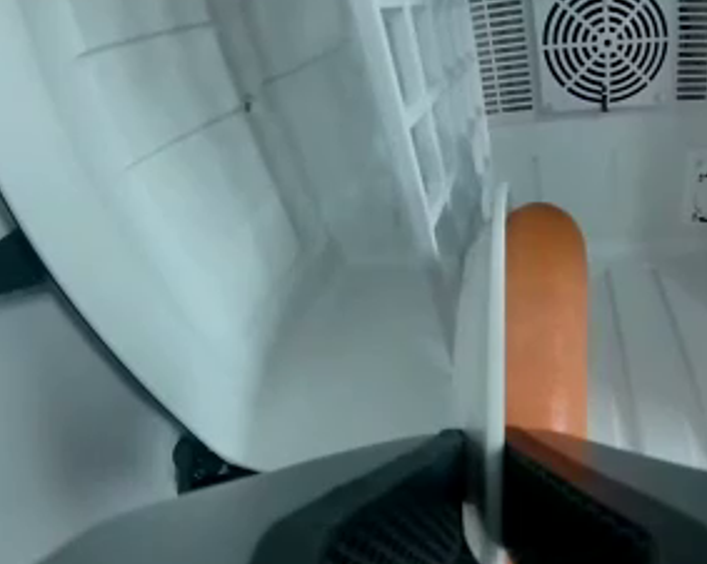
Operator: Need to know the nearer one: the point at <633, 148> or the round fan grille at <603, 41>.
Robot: The round fan grille at <603, 41>.
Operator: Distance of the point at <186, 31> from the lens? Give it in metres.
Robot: 0.219 m.
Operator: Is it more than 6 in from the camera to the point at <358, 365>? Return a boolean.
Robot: True
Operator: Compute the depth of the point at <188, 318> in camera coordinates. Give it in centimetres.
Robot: 23.8 cm.
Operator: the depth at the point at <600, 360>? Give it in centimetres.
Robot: 20.3 cm.
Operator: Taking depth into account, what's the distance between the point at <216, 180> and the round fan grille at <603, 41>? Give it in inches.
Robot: 10.5 in.
